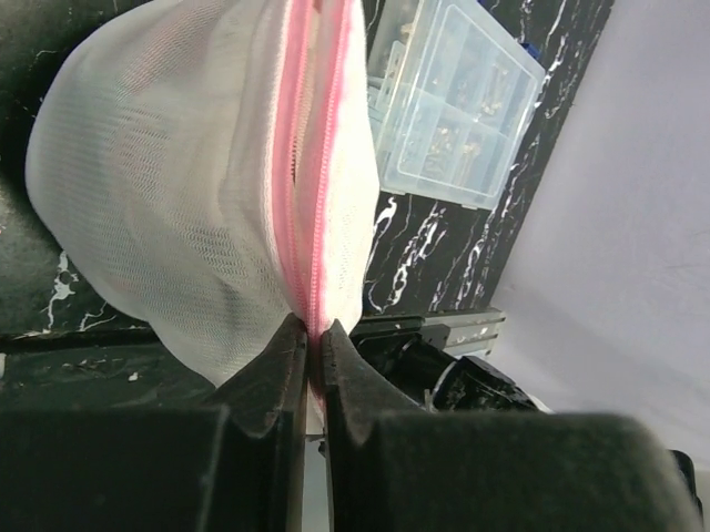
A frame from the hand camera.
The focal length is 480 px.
depth of the point at column 46, row 346 = 23.2cm
distance between the point at column 69, row 186 and the point at column 589, row 493 = 19.6cm
range to the point at column 596, row 40 = 63.9cm
depth difference (the point at column 595, row 390 farther than the point at column 9, row 349) = 45.6cm
the point at column 696, row 328 distance from viewpoint = 60.8cm
measured depth of the point at column 69, row 186 = 17.5cm
the point at column 596, row 40 / the point at column 595, row 390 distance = 46.4cm
the point at column 696, row 328 → the point at column 9, row 349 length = 70.1cm
